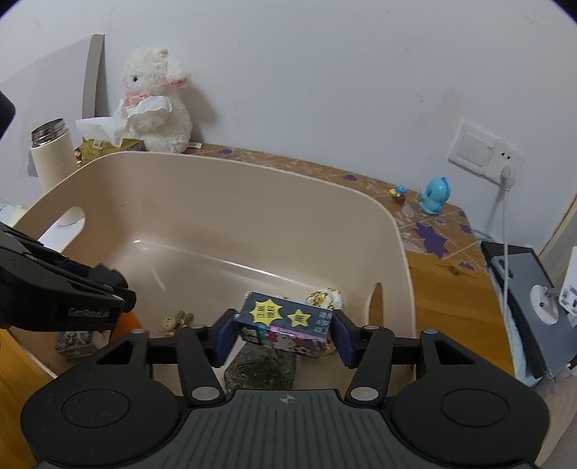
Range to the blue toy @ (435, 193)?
Approximately 40.9 centimetres.
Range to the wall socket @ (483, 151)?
Approximately 39.0 centimetres.
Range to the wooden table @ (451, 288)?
Approximately 31.2 centimetres.
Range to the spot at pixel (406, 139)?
Approximately 43.1 centimetres.
